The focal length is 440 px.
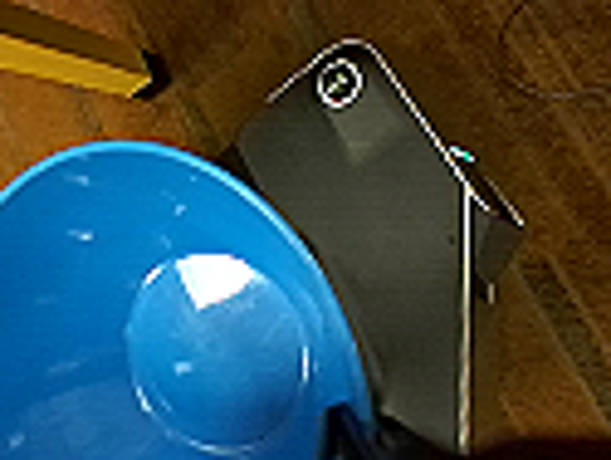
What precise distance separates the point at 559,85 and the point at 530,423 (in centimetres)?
56.5

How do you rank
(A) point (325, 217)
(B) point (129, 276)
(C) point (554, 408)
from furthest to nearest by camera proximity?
(C) point (554, 408) → (A) point (325, 217) → (B) point (129, 276)

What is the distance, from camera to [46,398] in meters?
0.17

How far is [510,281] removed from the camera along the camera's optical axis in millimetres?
768

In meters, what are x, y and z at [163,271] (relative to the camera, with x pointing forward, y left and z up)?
(0.198, 0.064, -0.019)

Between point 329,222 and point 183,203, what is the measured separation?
403mm

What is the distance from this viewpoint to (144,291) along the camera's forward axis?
0.654 ft

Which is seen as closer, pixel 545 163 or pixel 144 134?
pixel 545 163

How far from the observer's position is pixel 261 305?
0.588 ft

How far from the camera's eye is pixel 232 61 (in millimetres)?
921

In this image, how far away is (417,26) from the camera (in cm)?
76.8

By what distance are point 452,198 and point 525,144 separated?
0.33 meters

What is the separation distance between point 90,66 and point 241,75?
290 mm

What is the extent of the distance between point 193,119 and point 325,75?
0.52 metres

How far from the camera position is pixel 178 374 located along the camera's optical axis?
0.19 m

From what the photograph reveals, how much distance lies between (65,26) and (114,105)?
0.31 m

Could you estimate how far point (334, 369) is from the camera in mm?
141

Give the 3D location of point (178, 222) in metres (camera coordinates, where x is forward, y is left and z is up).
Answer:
(0.175, 0.051, 0.003)

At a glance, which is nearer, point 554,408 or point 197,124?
point 554,408

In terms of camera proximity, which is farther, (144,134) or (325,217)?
(144,134)

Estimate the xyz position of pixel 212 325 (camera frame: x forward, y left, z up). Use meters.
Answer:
(0.187, 0.040, -0.041)

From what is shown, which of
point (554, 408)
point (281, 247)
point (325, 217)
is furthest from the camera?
point (554, 408)

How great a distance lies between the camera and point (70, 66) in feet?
2.54
